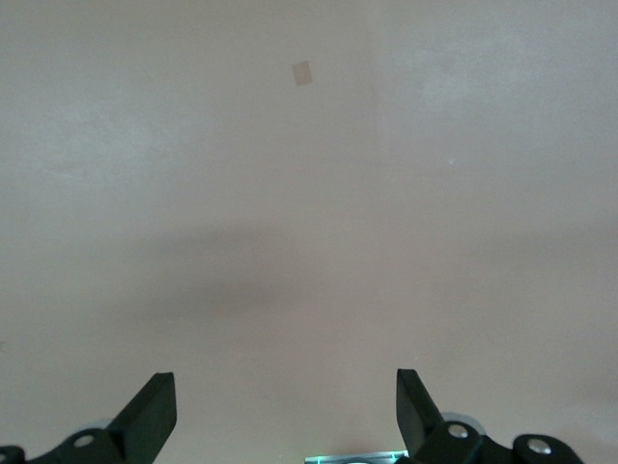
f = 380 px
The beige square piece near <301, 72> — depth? Roughly 51.7 centimeters.
